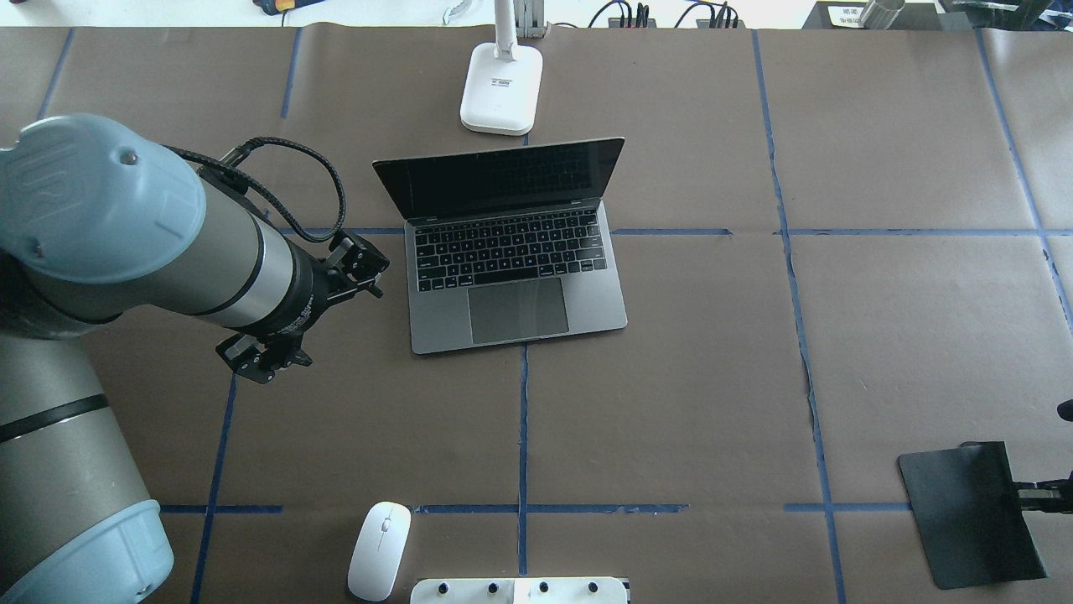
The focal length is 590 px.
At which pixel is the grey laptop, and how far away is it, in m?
(458, 211), 0.895 m
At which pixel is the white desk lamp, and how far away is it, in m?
(500, 92), 0.966 m
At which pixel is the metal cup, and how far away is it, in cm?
(880, 14), 107.5 cm
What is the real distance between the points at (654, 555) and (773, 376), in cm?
29.5
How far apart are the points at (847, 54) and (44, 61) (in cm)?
138.5
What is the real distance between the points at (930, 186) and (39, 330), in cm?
110.0
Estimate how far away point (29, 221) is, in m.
0.25
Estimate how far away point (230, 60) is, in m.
1.01
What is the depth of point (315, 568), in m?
0.73
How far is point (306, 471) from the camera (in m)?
0.77
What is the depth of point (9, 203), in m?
0.25
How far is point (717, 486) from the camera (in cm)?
76.7
